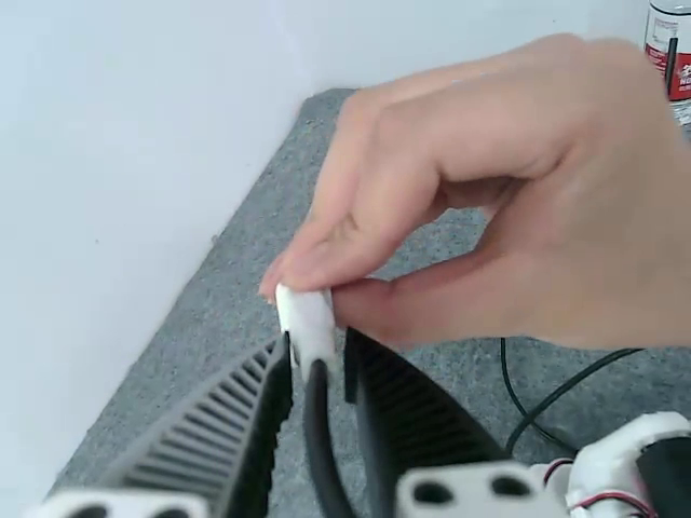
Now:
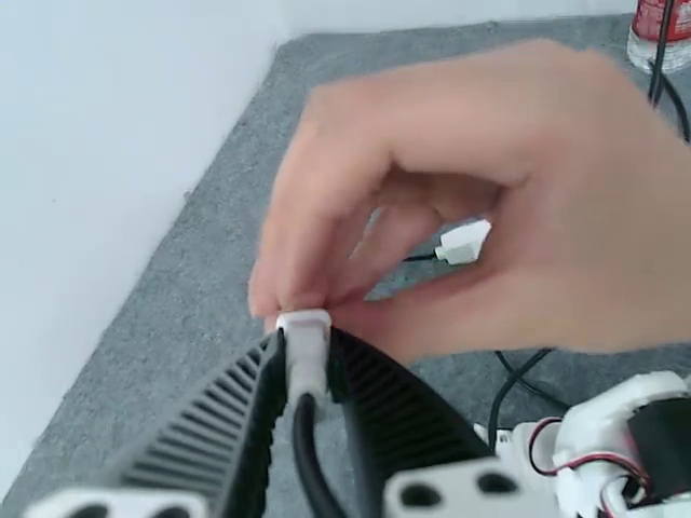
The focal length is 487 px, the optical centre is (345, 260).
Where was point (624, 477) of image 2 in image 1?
[634, 515]
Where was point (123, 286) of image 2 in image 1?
[150, 324]
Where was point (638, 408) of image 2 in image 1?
[645, 447]
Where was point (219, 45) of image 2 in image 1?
[250, 101]
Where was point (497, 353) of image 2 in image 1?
[510, 393]
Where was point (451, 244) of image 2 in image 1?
hidden
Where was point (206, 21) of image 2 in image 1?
[239, 79]
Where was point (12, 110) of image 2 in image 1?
[61, 158]
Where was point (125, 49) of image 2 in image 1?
[165, 104]
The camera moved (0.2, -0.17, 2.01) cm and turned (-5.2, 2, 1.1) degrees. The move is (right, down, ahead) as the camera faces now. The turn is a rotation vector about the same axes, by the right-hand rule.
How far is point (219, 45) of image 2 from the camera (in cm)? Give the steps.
In image 1: (250, 101)
Lens distortion: small
With the camera's turn undone = (250, 101) rotated by (5.2, -2, -1.1) degrees = (225, 51)
Disparity in x = 225 − 219 = 6 px, too small to triangulate
Estimated depth ≈ 61.4 cm
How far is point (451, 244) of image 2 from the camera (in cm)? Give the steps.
In image 1: hidden, so can't triangulate
Estimated depth ≈ 42.4 cm
